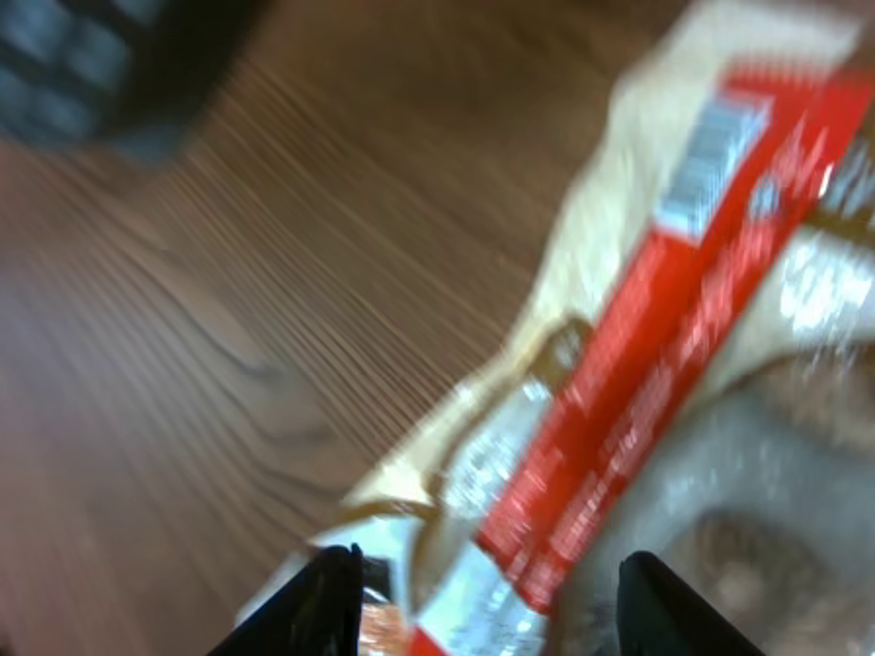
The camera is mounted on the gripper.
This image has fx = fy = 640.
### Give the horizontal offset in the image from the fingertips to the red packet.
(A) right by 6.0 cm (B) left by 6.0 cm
(A) right by 6.0 cm

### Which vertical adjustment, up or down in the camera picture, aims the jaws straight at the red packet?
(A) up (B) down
(A) up

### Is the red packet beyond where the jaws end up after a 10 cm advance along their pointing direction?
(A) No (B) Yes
(A) No

